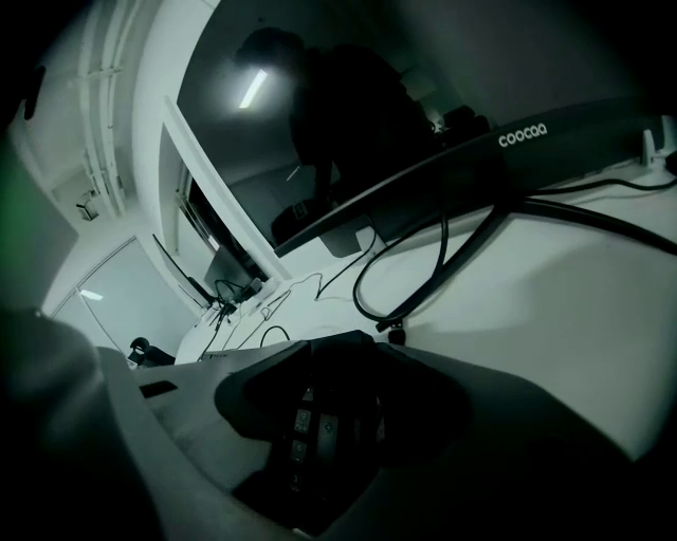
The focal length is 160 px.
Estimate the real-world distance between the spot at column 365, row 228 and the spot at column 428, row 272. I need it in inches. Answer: roughly 5.2 inches
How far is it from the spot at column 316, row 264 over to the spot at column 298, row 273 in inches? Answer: roughly 4.9 inches
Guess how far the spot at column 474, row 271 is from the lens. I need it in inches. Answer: roughly 5.4 inches
